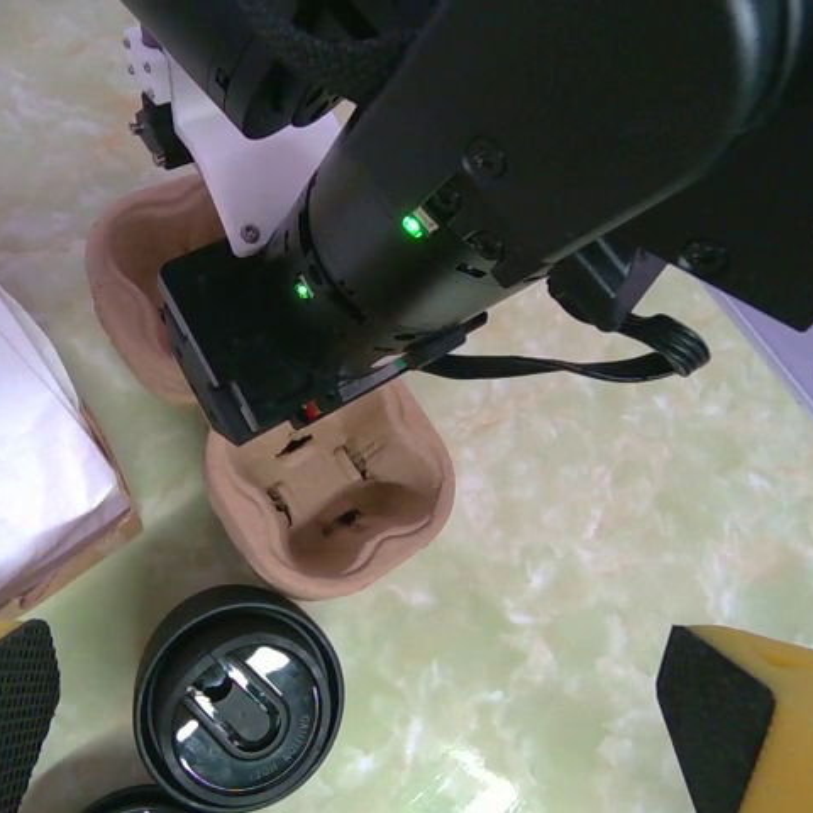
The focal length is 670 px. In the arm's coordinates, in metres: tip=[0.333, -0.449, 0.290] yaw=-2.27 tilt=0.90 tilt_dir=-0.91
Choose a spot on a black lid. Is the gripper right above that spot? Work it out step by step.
Black lid: at (239, 678)
Spot straight below the gripper: (235, 639)
Offset right in the image ≈ 0.003 m
Offset up in the image ≈ -0.014 m
Image right, in the arm's axes = (cos(yaw), sin(yaw)) = (cos(-2.27), sin(-2.27)) = (-0.644, -0.765)
Image up, in the arm's axes = (-sin(yaw), cos(yaw)) = (0.765, -0.644)
Move = offset right × image right + offset up × image up = 0.003 × (-0.644, -0.765) + (-0.014) × (0.765, -0.644) = (-0.013, 0.007) m
New position = tip + move = (0.333, -0.449) + (-0.013, 0.007) = (0.320, -0.442) m
Distance to move = √((-0.013)² + 0.007²) = 0.015 m
Lined up (within 0.02 m)? 0.015 < 0.02, so yes
